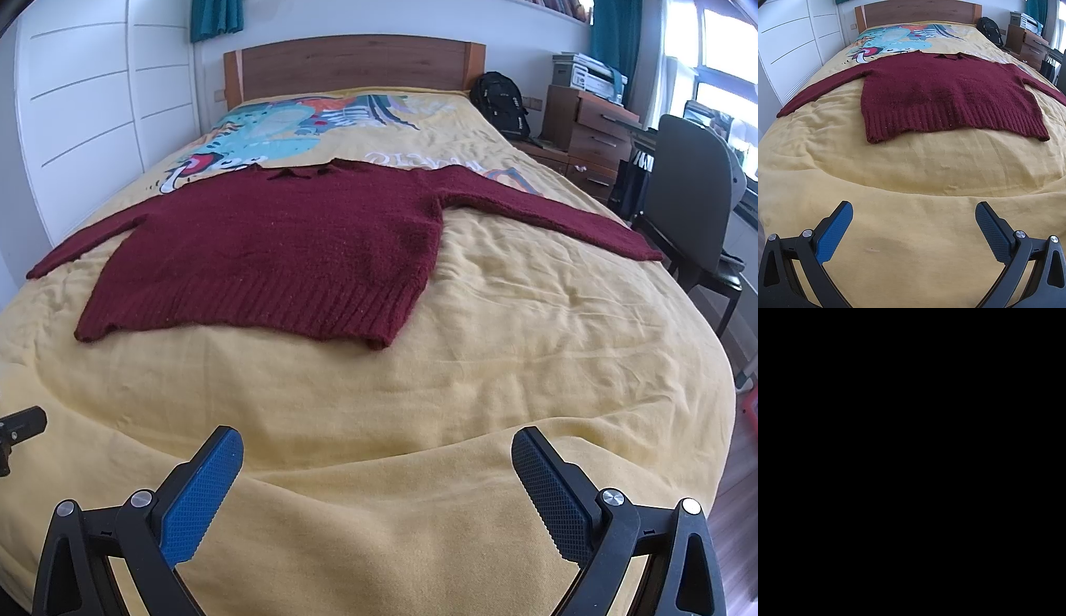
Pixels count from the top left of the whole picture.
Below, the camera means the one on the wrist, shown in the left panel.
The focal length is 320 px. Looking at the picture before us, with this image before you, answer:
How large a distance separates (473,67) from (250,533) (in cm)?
214.4

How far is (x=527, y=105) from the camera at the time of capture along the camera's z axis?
164.3cm

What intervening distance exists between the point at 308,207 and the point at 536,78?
2.048m

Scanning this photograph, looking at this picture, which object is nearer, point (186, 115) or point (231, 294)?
point (231, 294)

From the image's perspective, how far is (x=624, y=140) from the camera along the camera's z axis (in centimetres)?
128.6

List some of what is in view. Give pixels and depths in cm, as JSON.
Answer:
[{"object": "yellow cover", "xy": [490, 369], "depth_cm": 25.5}]

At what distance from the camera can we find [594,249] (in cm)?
41.5

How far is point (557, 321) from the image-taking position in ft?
0.978

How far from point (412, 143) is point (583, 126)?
128.4 cm

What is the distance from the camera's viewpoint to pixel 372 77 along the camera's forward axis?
5.094ft

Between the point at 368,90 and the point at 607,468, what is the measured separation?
1.897 metres

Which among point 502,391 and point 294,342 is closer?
point 502,391

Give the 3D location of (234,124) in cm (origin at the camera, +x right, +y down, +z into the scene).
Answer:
(-68.0, -88.3, 124.1)

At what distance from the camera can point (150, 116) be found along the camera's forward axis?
1193 mm

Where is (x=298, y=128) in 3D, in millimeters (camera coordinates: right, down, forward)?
(-305, -688, 1067)

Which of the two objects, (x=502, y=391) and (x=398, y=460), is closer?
(x=398, y=460)

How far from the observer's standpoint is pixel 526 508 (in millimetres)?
154

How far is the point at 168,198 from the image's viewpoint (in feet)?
1.741
